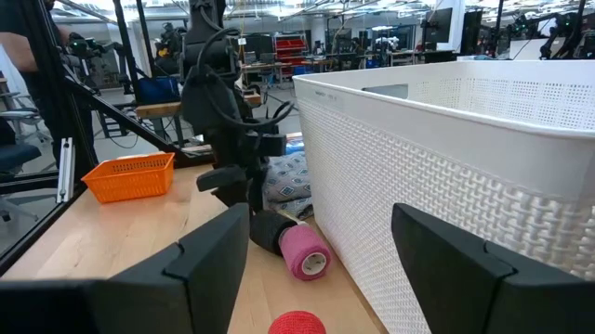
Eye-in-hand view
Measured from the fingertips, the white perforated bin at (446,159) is 3.1in away.
